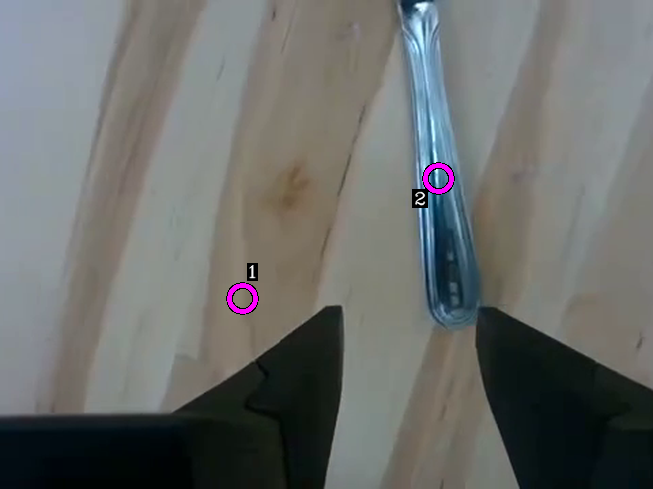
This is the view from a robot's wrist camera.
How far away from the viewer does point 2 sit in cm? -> 14.9 centimetres
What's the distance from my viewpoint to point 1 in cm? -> 16.2 centimetres
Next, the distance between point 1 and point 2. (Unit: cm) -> 8.1 centimetres
